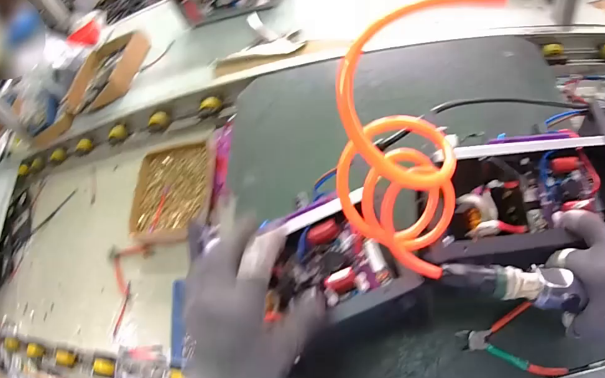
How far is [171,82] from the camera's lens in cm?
86.1

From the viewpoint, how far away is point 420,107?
597 mm

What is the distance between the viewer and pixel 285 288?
41.2 cm

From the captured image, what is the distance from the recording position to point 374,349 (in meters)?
0.445

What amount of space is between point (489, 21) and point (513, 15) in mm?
61

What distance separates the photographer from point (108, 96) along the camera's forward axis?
2.918ft

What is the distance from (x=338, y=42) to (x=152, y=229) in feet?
1.759

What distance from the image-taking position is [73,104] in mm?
979

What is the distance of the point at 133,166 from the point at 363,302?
782mm

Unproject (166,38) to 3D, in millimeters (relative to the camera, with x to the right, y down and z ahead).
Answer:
(-401, -423, 977)

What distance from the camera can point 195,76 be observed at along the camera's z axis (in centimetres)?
83.3

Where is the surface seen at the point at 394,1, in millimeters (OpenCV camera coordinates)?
(201, -445, 800)

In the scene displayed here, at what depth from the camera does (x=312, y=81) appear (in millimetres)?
705

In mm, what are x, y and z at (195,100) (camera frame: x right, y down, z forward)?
(-248, -200, 832)

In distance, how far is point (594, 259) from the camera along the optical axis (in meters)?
0.257

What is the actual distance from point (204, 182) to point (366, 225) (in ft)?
1.711
